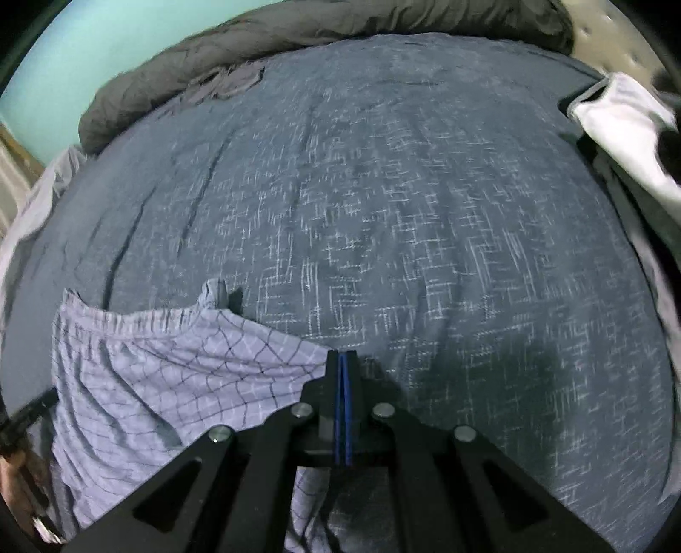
range delta the spot at (354, 268) minus the spot at (284, 371): 2.6 cm.
farther of the spot at (474, 242) and the spot at (261, 95): The spot at (261, 95).
closer to viewer the spot at (460, 201) vs the spot at (144, 285): The spot at (460, 201).
depth at the spot at (284, 172): 23.5 cm.
Distance (the spot at (474, 242), the spot at (144, 285)): 29.3 cm.
real distance the spot at (460, 201) to the spot at (284, 371): 17.5 cm.
